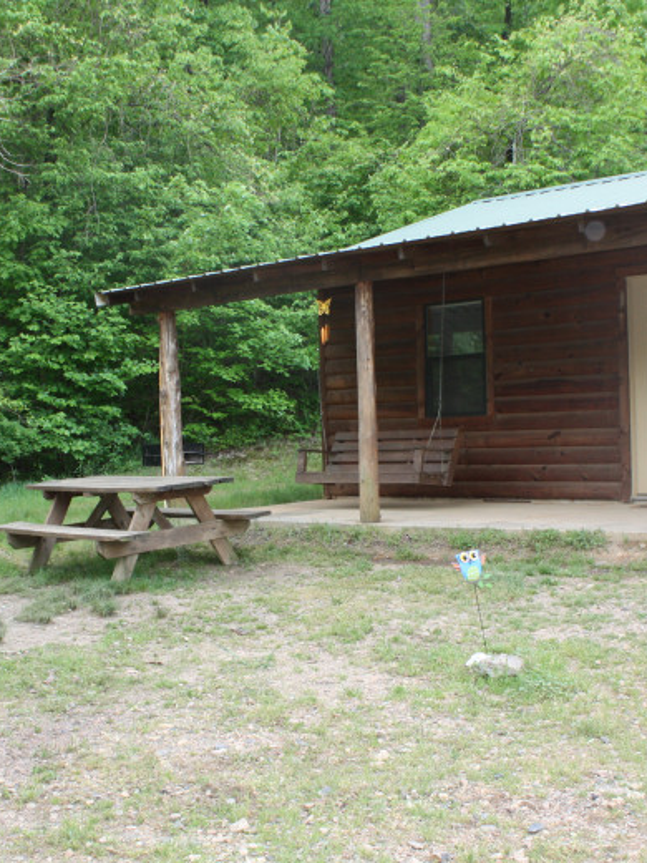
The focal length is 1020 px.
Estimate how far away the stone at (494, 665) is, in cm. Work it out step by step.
Opposite edges: (465, 663), (523, 666)
Physical span ≈ 25.7 cm
Span in pixels = √((523 - 465)² + (666 - 663)²) = 58 px
Depth = focal length · physical span / span in pixels = 1020 · 25.7 / 58 = 452.0 cm
